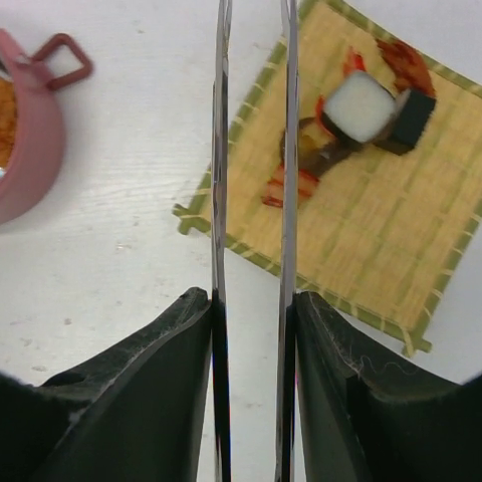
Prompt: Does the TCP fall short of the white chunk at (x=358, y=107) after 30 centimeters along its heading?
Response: Nope.

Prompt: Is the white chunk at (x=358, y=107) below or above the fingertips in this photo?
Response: Above.

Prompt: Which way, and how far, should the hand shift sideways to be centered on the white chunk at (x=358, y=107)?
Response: 7.2 centimeters to the right.

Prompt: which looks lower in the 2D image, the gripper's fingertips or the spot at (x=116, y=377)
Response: The spot at (x=116, y=377).

